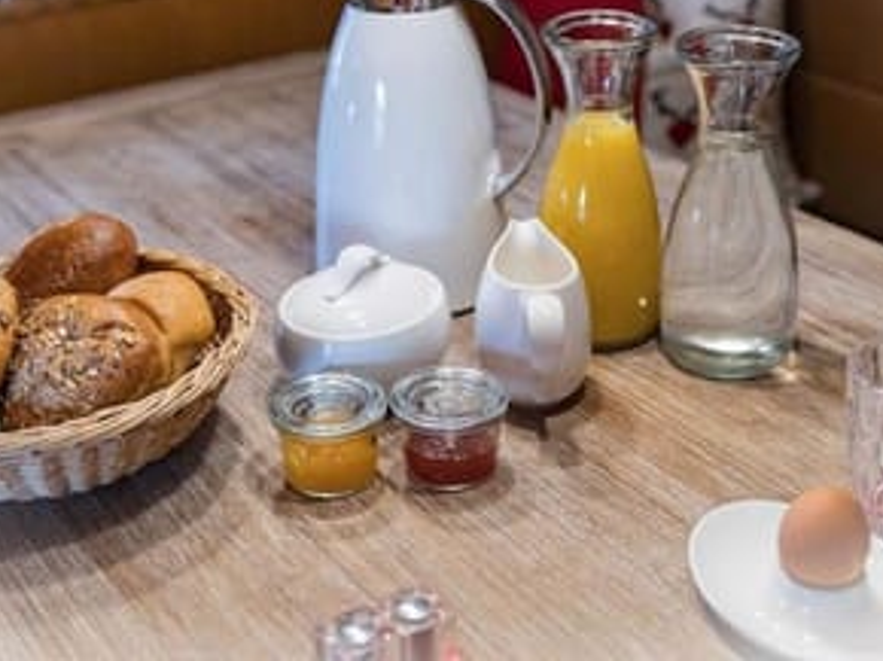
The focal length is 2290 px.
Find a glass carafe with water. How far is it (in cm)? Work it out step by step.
Pixel: (732, 214)
Opposite edges: (726, 376), (738, 25)
Size in the image = √((738 - 726)² + (376 - 25)²) = 351 px
Physical size ≈ 22.2 cm
Distance from the camera = focal length · physical size / size in the image = 2290 · 22.2 / 351 = 144.8 cm
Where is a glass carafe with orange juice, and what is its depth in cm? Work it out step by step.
Pixel: (604, 175)
Opposite edges: (592, 13), (622, 345)
Size in the image = √((622 - 592)² + (345 - 13)²) = 333 px
Physical size ≈ 21.6 cm
Distance from the camera = focal length · physical size / size in the image = 2290 · 21.6 / 333 = 148.5 cm
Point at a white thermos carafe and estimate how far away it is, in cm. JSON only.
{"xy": [415, 114], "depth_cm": 149.9}
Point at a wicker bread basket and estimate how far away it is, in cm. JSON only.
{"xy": [35, 446], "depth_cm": 128.0}
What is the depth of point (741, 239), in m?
1.444
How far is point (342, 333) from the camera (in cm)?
140.7
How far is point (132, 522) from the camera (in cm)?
133.5
